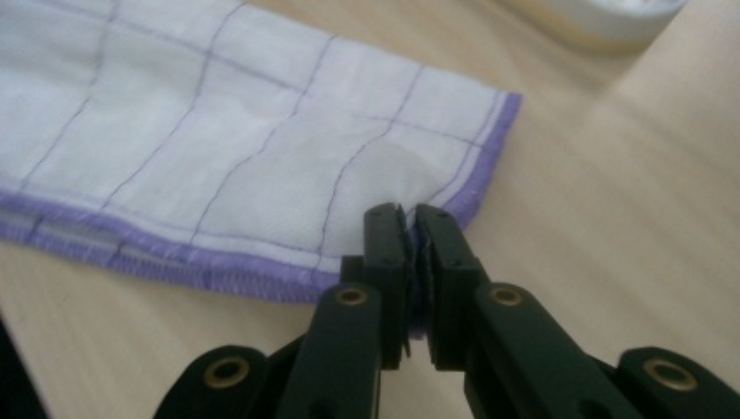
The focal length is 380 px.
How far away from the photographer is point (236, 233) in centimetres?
12.4

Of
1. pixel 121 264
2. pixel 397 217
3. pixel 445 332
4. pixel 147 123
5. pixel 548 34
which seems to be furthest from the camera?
pixel 548 34

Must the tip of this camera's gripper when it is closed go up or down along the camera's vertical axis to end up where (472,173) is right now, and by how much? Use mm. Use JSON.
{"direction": "up", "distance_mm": 21}

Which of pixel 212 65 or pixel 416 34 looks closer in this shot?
pixel 212 65

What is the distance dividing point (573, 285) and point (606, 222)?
3.4cm

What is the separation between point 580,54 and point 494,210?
107 mm

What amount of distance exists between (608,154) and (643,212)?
0.03 metres

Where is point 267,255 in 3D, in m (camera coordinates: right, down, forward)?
(-0.030, 0.014, 0.114)

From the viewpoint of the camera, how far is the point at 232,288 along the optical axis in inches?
5.78

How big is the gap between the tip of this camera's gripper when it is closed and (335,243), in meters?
0.02

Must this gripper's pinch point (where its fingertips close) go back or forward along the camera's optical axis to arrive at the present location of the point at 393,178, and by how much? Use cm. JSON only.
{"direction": "forward", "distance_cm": 2.0}

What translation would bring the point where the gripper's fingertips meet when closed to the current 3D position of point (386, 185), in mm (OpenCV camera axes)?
(-3, -14, 17)

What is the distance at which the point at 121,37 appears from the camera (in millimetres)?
174

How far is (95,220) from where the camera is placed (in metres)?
0.13

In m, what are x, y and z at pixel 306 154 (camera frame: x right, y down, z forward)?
(-0.025, -0.022, 0.154)

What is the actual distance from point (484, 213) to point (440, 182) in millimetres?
34

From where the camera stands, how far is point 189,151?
6.33 inches

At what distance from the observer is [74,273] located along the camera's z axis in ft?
0.51

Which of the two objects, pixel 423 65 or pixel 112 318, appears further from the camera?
pixel 423 65

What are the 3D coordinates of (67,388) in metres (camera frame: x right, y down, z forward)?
(-0.111, 0.066, 0.138)

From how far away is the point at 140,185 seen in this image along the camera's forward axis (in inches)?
5.74

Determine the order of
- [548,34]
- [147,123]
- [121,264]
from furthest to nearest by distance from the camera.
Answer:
[548,34]
[147,123]
[121,264]

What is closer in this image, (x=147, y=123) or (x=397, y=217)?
(x=397, y=217)

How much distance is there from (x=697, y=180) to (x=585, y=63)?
0.255 ft

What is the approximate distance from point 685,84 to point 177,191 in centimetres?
24.6

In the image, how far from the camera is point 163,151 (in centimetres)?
16.1

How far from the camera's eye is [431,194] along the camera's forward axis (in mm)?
134
